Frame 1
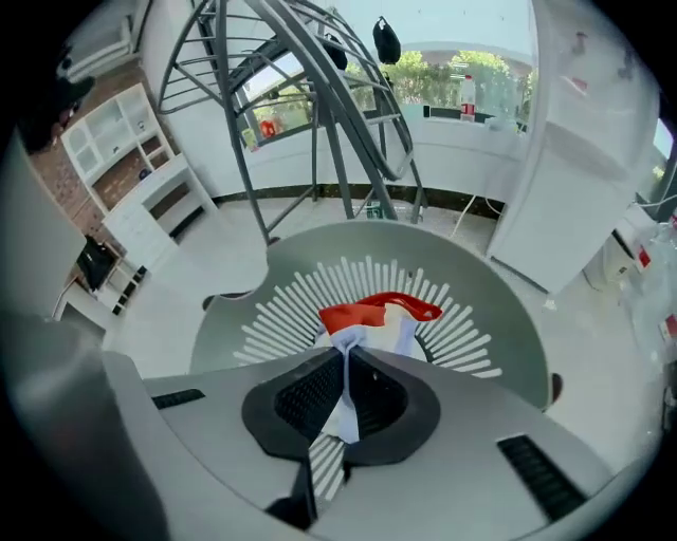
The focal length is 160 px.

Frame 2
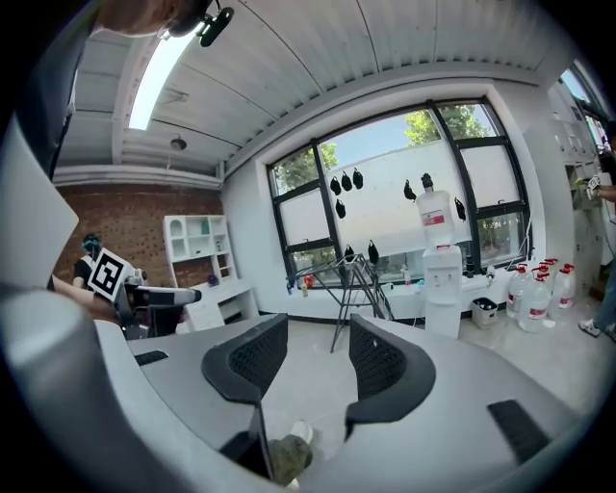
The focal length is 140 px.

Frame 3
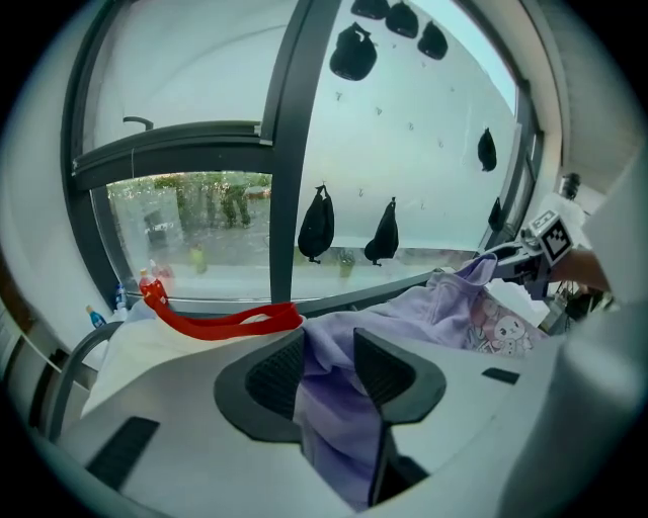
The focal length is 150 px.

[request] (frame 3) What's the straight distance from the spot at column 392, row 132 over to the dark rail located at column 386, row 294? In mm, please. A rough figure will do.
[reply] They're about 572 mm apart.
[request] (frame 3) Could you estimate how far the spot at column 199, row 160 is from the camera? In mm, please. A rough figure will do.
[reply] Roughly 292 mm from the viewpoint.
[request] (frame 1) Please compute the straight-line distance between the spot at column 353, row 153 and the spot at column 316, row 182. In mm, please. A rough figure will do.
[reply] Best guess: 276 mm.
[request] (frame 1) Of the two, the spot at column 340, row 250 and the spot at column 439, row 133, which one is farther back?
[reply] The spot at column 439, row 133 is the more distant one.
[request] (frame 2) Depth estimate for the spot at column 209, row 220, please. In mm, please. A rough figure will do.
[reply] Depth: 2076 mm.
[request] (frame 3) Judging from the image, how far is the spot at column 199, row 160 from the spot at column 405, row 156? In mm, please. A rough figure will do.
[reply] approx 688 mm
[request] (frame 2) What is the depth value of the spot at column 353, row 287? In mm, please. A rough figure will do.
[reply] Somewhere near 1890 mm.
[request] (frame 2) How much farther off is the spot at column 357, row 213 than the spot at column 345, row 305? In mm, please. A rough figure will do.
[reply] Around 620 mm deeper.
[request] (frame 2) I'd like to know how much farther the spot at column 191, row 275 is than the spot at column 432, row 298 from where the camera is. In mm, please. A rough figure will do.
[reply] By about 963 mm.
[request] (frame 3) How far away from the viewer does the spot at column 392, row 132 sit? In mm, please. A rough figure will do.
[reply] 435 mm.
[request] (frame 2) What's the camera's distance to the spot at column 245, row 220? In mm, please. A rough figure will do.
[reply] It's 2306 mm away.
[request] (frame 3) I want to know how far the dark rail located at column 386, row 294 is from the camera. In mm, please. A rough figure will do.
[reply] Close to 222 mm.
